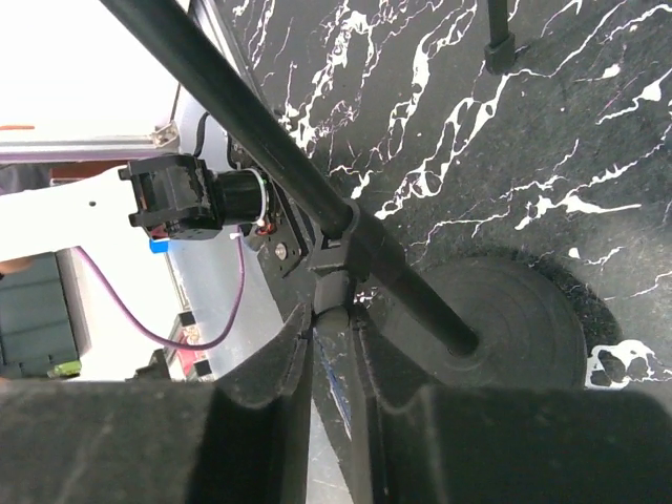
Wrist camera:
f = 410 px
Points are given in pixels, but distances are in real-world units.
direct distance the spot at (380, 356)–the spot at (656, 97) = 18.6 centimetres.
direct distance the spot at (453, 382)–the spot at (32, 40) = 65.4 centimetres.
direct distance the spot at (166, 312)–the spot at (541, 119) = 95.0 centimetres.
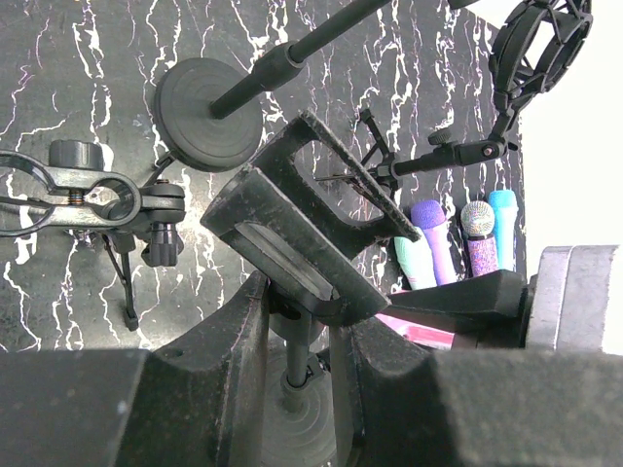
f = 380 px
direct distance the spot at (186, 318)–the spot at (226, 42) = 28.2 centimetres.
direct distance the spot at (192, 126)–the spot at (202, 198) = 6.8 centimetres.
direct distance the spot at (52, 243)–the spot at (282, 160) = 27.9 centimetres.
